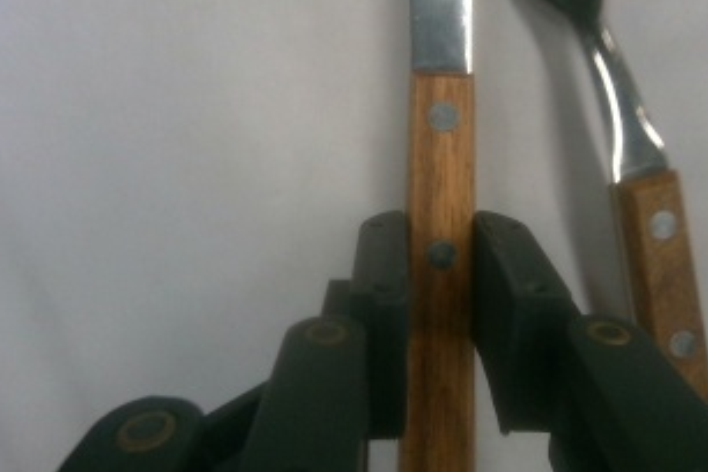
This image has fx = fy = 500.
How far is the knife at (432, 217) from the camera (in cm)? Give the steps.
Actual size ≈ 1.1 cm
Edge pixels: (408, 217), (470, 217)
Size in pixels = 470 − 408 = 62 px
Depth = focal length × actual size ÷ size in pixels = 500 × 1.1 ÷ 62 = 8.9 cm
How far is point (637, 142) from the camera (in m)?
0.13
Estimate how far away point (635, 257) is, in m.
0.11
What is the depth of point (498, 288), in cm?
7.6
